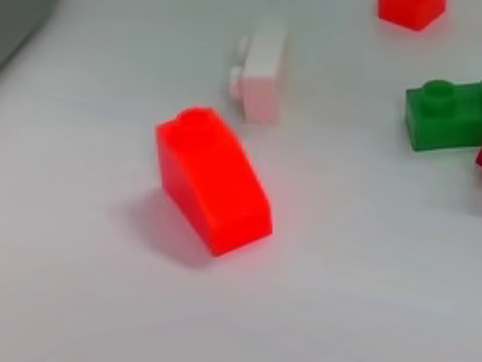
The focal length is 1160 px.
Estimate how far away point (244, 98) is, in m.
0.314
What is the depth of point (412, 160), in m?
0.303
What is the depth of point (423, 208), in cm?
28.7
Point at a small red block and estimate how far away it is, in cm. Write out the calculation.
Position in the image: (412, 0)
Opposite edges: (378, 0), (444, 0)
Apparent size = 444 - 378 = 66 px
Actual size ≈ 2.1 cm
Depth = focal length × actual size / apparent size = 1160 × 2.1 / 66 = 36.9 cm
